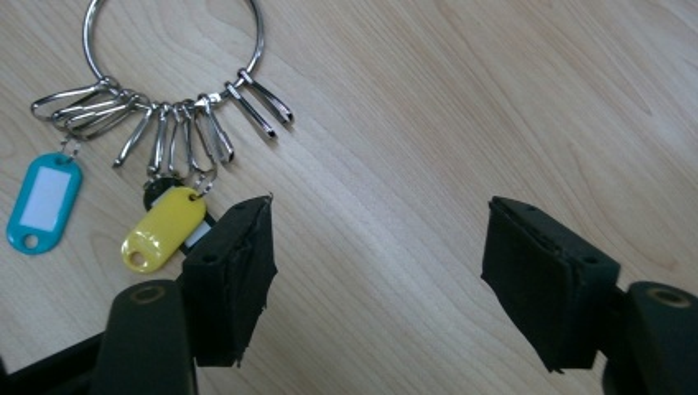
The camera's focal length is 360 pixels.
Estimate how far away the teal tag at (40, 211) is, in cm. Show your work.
Actual size ≈ 4.8 cm
Edge pixels: (26, 252), (62, 153)
Size in the image = √((62 − 26)² + (252 − 153)²) = 105 px
Depth = focal length × actual size ÷ size in the image = 360 × 4.8 ÷ 105 = 16.5 cm
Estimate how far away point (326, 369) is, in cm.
17.9
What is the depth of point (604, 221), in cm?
21.2
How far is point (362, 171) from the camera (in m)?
0.192
